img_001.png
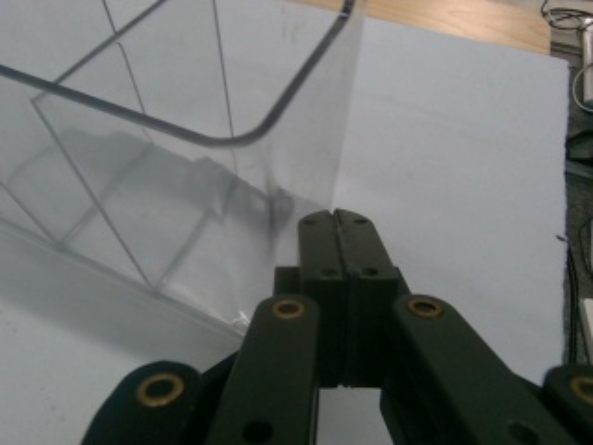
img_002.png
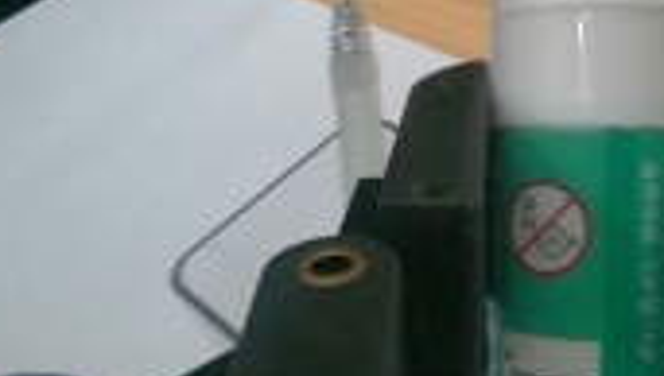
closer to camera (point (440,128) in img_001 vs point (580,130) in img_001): point (440,128) in img_001
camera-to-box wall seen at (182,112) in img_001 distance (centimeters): 19
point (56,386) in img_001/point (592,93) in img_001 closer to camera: point (56,386) in img_001
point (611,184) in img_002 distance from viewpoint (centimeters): 8
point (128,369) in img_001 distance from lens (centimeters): 12
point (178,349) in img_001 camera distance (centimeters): 13
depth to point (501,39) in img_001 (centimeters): 27
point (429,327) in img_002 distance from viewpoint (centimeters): 8
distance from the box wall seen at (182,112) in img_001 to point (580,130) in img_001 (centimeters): 126
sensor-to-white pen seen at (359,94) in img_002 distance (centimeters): 20
